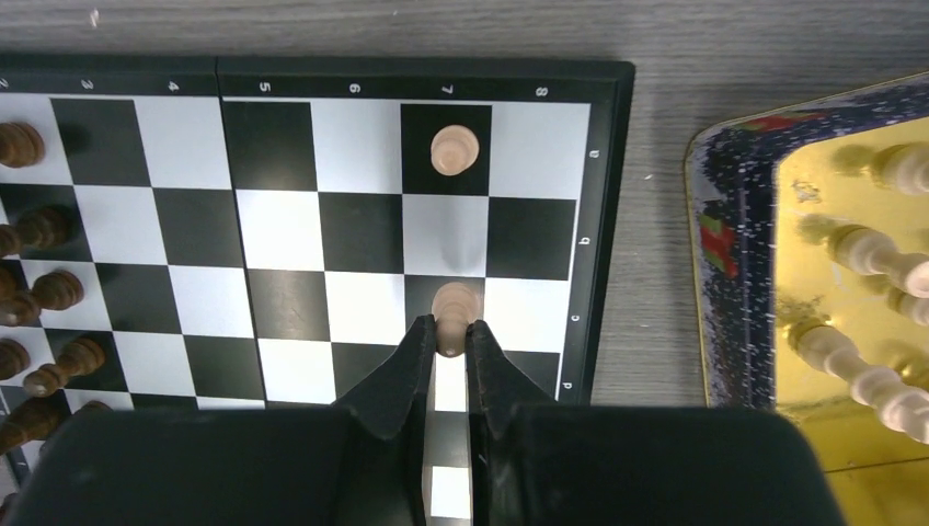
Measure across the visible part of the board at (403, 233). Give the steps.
Physical size ≈ 20.8 cm
Opposite edges: (78, 233), (611, 233)
Apparent size = 611 - 78 = 533 px
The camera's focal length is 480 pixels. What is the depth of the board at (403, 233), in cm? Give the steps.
Depth = focal length · physical size / apparent size = 480 · 20.8 / 533 = 18.7 cm
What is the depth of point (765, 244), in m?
0.136
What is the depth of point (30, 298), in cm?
17.7
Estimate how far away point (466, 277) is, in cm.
18.4
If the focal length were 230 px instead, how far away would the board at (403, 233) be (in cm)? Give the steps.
Depth = focal length · physical size / apparent size = 230 · 20.8 / 533 = 9.0 cm
